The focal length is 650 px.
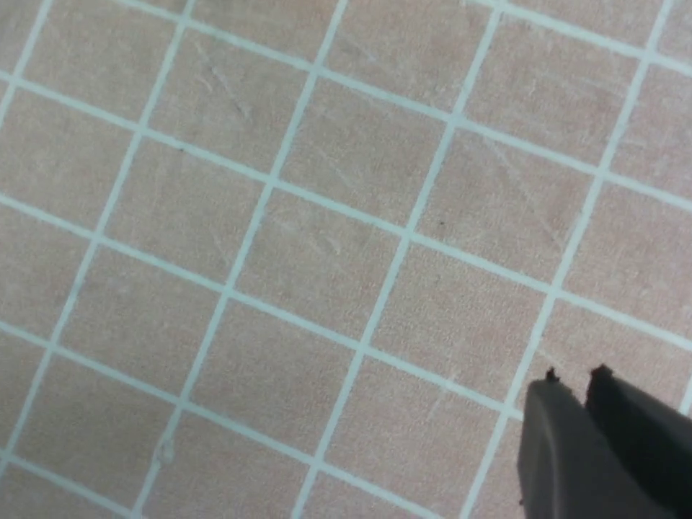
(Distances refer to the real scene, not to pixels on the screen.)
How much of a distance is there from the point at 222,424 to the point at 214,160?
0.088 m

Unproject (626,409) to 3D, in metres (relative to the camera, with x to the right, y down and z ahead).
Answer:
(0.041, 0.022, 0.098)

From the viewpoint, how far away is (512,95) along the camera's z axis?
215 millimetres

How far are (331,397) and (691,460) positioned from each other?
13.4cm

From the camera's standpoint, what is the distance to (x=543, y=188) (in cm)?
21.1

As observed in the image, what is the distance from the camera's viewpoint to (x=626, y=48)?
214mm

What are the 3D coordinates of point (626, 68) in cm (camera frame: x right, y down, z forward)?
(8.8, -6.0, 21.3)

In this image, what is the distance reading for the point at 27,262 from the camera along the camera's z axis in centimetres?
22.0

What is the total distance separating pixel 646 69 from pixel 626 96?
0.011 m

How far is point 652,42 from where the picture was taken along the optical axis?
0.213 meters

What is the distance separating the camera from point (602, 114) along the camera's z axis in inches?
8.35

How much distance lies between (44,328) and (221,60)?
0.109 m

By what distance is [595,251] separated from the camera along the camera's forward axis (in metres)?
0.208

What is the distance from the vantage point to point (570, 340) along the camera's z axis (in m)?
0.207

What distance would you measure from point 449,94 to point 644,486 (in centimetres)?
15.4

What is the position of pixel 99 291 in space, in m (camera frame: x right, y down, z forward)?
(-0.083, 0.011, 0.218)

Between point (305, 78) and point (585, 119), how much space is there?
0.298 feet

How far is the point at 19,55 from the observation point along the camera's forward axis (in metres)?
0.226
